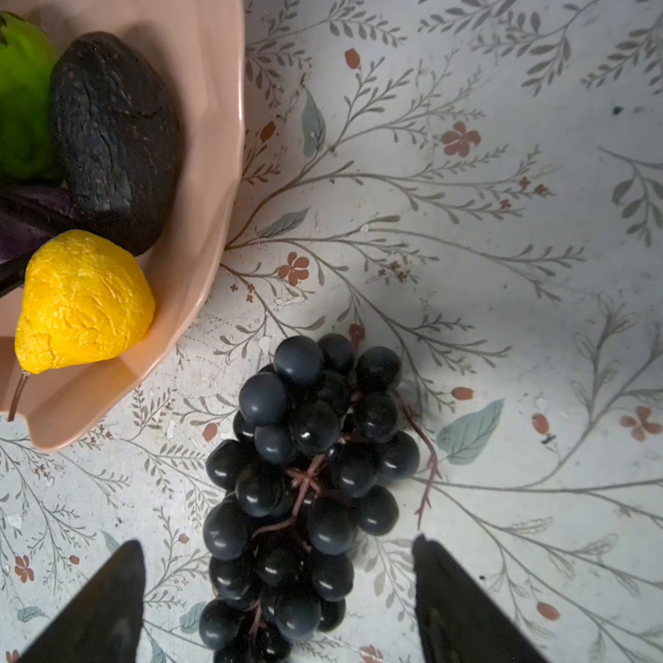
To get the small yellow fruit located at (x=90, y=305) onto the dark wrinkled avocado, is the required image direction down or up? Up
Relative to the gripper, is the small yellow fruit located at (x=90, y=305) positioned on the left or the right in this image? Left
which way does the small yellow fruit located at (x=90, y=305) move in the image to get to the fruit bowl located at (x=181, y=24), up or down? Up
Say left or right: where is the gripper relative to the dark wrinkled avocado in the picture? Right
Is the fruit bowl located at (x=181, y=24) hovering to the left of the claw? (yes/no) Yes
